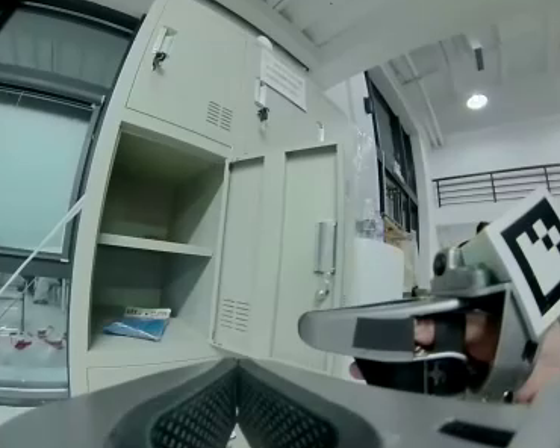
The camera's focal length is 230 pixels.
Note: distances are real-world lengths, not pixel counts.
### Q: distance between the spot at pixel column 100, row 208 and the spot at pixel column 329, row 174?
16.1 inches

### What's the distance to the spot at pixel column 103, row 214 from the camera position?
24.5 inches

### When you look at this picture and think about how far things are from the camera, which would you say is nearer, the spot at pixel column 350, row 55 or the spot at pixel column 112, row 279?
the spot at pixel column 112, row 279

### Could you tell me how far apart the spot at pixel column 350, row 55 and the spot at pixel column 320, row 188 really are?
69.7 inches

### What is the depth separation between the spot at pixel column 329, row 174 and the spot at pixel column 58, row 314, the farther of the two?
17.7 inches

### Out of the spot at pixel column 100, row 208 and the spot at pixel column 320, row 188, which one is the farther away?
the spot at pixel column 320, row 188

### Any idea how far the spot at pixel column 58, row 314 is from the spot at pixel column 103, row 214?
36.0 inches

